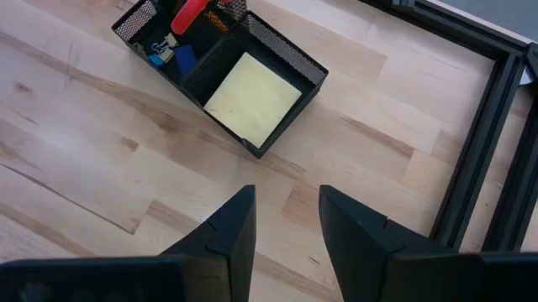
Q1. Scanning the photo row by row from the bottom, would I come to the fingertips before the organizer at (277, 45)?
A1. yes

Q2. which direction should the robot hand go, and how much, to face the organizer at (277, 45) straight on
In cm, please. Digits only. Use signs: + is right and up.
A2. (-0.1, 5.7)

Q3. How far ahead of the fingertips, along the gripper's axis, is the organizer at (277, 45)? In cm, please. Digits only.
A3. 21.2

